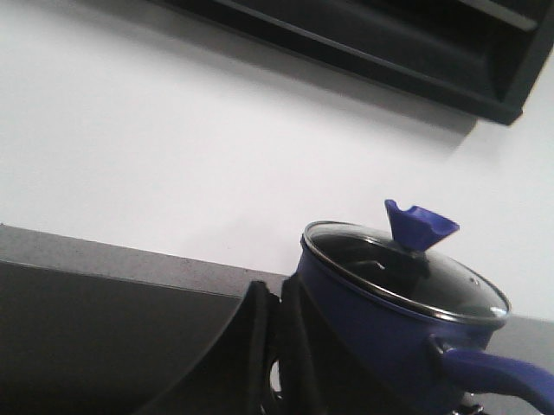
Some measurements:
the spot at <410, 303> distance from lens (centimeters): 27.4
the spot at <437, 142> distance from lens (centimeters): 61.8
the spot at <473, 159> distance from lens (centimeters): 63.8
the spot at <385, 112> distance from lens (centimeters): 59.0
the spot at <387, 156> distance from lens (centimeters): 60.9
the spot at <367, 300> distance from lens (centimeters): 28.6
